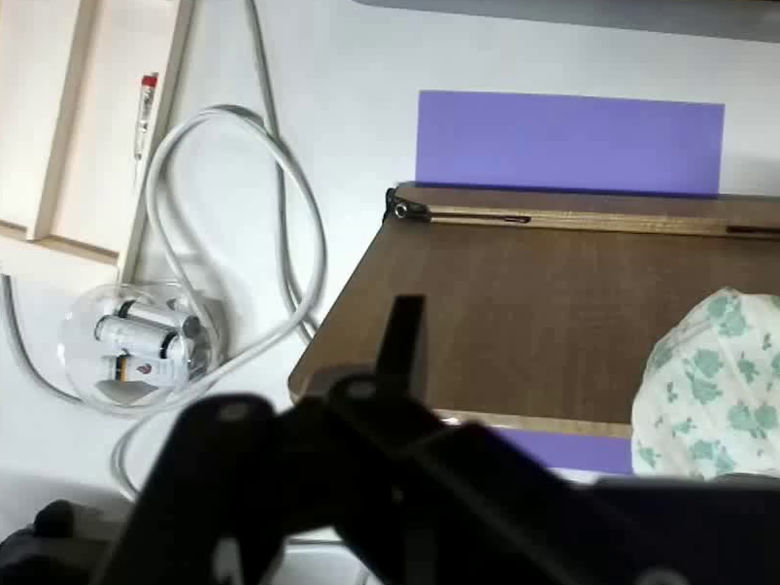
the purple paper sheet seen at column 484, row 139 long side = 10.1 inches
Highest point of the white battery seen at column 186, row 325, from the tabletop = 1.6 inches
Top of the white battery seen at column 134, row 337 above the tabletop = 2.3 inches
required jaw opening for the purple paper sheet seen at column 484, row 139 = 3.1 inches
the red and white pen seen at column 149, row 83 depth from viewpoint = 25.3 inches
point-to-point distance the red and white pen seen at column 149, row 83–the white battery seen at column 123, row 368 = 10.2 inches
